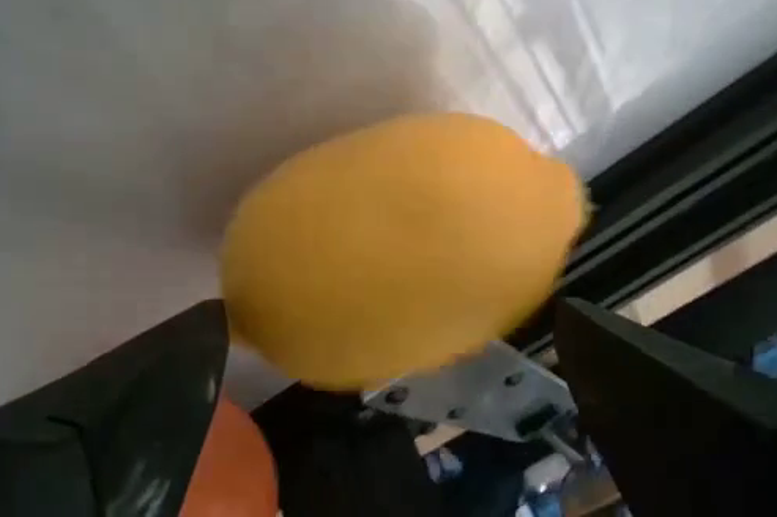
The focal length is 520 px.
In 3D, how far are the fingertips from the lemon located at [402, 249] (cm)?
~1.8 centimetres
